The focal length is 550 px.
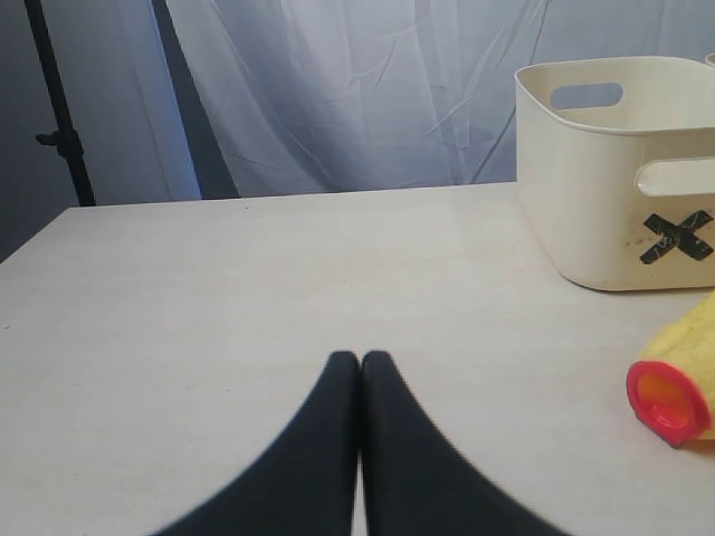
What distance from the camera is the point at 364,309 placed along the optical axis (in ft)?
1.546

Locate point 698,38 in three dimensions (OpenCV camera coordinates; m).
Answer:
(0.444, -0.265, 0.720)

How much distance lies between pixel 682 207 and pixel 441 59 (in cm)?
43.0

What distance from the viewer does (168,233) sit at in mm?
633

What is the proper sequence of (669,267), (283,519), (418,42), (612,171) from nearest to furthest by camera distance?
(283,519), (612,171), (669,267), (418,42)

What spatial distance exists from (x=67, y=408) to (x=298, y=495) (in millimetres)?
398

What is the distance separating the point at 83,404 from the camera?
1.309 feet

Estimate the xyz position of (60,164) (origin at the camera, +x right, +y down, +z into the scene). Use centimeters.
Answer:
(-51.4, -13.6, 96.7)

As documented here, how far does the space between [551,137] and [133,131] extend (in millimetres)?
810

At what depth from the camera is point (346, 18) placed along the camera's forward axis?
2.465 feet

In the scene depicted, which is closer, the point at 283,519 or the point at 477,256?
the point at 283,519

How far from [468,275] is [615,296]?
121 mm

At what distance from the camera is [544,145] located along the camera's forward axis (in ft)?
1.550

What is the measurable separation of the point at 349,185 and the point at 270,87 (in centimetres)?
19.7

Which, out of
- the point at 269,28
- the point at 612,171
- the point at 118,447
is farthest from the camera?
the point at 269,28

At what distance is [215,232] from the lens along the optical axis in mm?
623

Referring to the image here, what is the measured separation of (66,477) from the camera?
0.345 meters

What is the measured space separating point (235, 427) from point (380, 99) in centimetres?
55.9

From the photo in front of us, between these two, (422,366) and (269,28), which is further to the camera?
(269,28)

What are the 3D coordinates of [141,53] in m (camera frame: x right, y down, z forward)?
(-0.362, -0.319, 0.934)

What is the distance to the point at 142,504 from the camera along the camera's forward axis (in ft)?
1.060

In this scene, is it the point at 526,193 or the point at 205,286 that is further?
the point at 526,193

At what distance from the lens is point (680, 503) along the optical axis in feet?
0.972
